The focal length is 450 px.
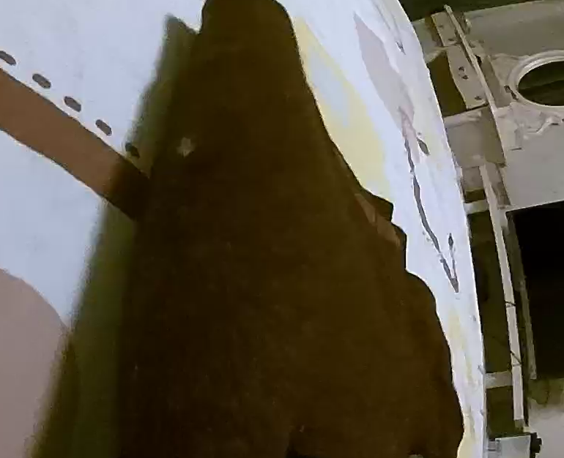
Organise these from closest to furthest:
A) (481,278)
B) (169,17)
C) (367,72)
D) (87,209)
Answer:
1. (87,209)
2. (169,17)
3. (367,72)
4. (481,278)

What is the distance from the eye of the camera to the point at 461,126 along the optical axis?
211.8cm

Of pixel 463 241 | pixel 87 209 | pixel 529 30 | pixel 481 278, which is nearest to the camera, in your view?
pixel 87 209

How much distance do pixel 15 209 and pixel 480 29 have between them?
3.293m

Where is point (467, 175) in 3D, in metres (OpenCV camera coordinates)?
(0.916, -0.290, 2.091)

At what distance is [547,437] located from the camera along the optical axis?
4.803 feet

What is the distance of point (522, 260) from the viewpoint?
1743 mm

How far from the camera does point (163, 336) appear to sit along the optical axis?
0.099 m

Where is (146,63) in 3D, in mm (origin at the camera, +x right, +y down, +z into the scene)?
(-50, -67, 165)

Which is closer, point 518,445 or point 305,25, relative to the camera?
point 305,25

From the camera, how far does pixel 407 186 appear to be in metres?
0.523

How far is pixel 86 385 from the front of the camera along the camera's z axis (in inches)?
3.97

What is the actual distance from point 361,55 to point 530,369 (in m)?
1.469

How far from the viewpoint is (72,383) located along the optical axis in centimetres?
9.8

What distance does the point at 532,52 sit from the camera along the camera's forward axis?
2505 millimetres

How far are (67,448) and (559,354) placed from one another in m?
1.811

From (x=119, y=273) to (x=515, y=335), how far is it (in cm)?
170.8

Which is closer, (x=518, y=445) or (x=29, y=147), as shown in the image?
(x=29, y=147)

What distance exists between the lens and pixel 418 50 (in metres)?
1.341

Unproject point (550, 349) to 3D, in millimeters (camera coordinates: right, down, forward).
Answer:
(1059, 398, 1482)

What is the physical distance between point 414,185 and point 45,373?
0.531m

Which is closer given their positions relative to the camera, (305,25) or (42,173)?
(42,173)

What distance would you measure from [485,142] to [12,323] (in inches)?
93.08
